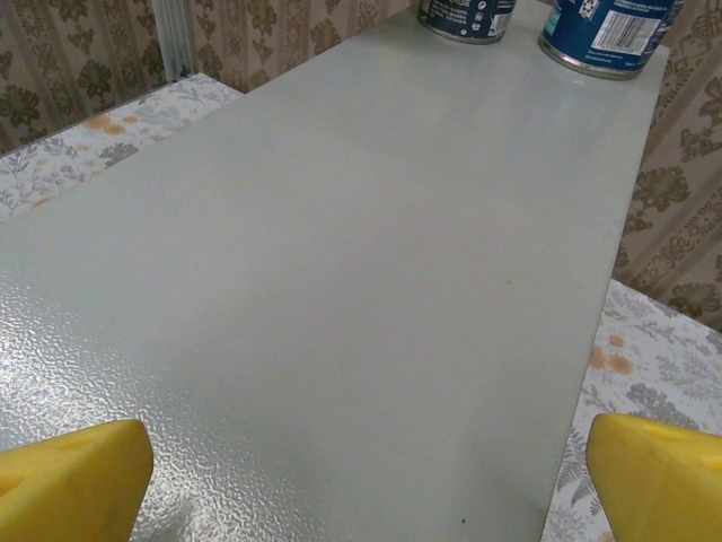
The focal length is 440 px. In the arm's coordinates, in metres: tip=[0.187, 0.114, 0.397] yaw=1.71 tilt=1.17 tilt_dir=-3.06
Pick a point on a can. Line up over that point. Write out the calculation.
Can: pixel (600, 38)
Going straight down, the gripper lands at: (349, 488)
Offset right in the image ≈ 0.174 m
Offset up in the image ≈ 0.294 m
Image right, in the arm's axes = (cos(yaw), sin(yaw)) = (cos(1.71), sin(1.71)) = (-0.139, 0.990)
Image up, in the arm's axes = (-sin(yaw), cos(yaw)) = (-0.990, -0.139)
Move = offset right × image right + offset up × image up = 0.174 × (-0.139, 0.990) + 0.294 × (-0.990, -0.139) = (-0.315, 0.131) m
New position = tip + move = (0.187, 0.114) + (-0.315, 0.131) = (-0.128, 0.245) m
Length of the move = √((-0.315)² + 0.131²) = 0.341 m
Lined up already (within 0.02 m)? 0.341 ≥ 0.02, so no
